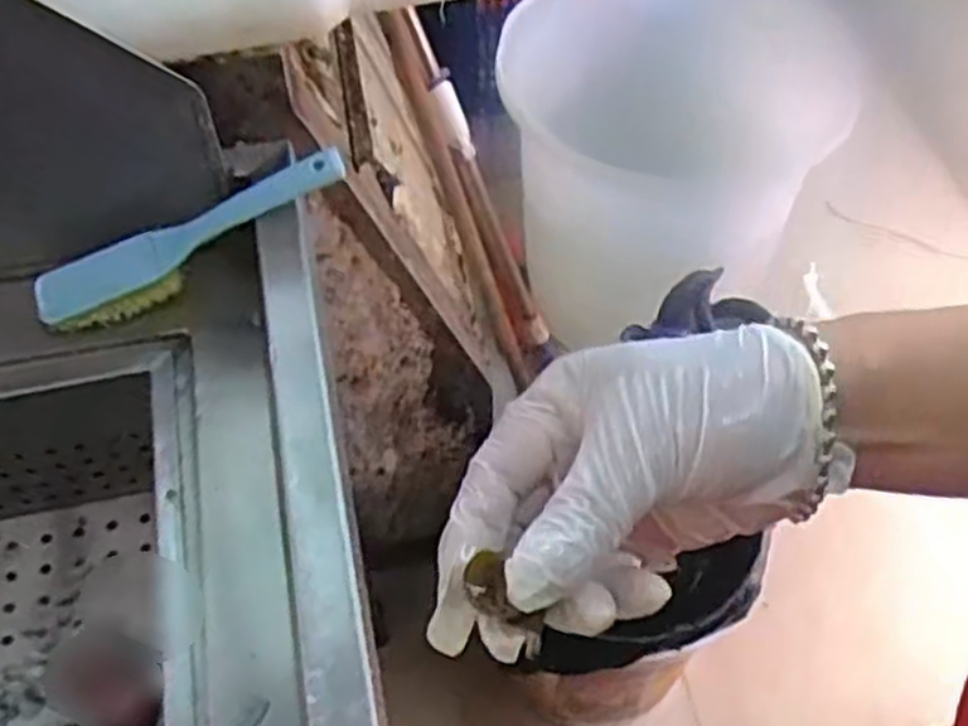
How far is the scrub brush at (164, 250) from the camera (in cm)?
64.6
